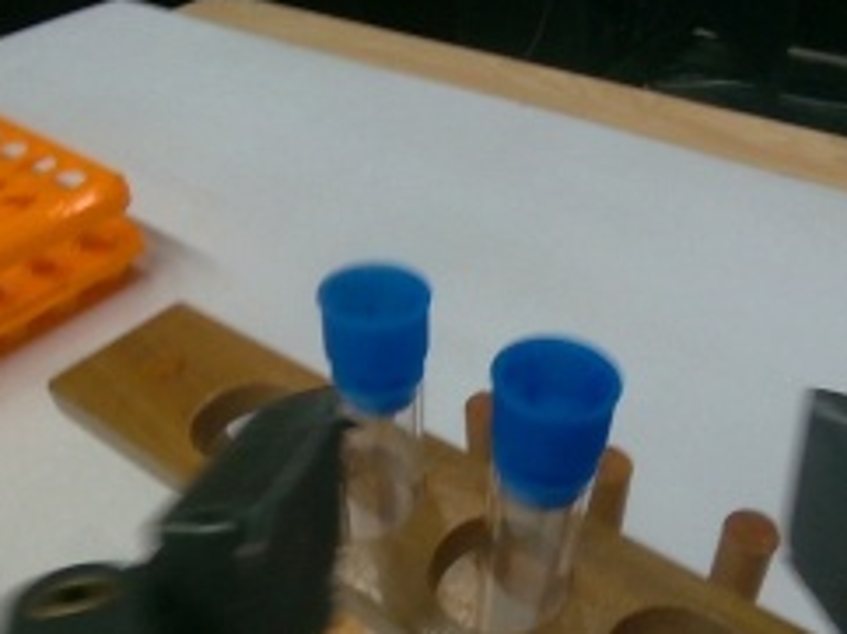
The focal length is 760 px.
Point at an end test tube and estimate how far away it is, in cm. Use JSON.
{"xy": [372, 292], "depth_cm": 11.2}
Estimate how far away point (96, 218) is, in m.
0.295
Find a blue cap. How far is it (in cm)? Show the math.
Location: (558, 383)
Endpoints: (551, 506), (559, 342)
Size in the image = √((559 - 551)² + (506 - 342)²) = 164 px
Real size ≈ 2.1 cm
Distance from the camera = focal length × real size / size in the image = 760 × 2.1 / 164 = 9.7 cm
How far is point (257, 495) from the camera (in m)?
0.069
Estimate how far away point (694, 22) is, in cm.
203.0
